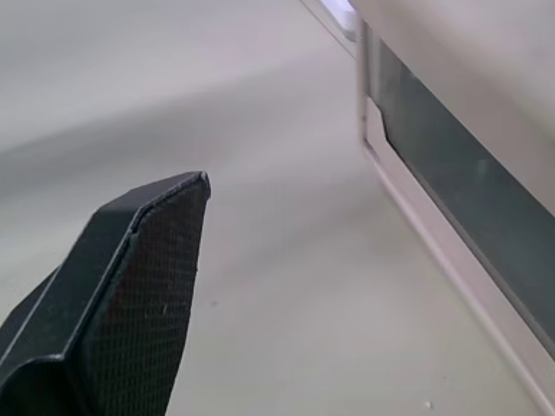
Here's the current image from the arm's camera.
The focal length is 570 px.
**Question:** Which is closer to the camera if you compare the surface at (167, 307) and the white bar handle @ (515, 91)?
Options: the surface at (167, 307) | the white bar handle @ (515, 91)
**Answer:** the surface at (167, 307)

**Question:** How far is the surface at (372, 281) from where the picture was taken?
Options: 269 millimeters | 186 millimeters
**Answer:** 269 millimeters

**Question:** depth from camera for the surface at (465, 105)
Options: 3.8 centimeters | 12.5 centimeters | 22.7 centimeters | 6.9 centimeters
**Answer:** 12.5 centimeters

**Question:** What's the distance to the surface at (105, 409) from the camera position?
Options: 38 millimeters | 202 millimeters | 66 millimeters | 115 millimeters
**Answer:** 66 millimeters

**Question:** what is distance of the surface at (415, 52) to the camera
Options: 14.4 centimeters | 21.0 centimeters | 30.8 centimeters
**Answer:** 14.4 centimeters

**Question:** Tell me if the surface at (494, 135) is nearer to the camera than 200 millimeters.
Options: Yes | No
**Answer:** Yes

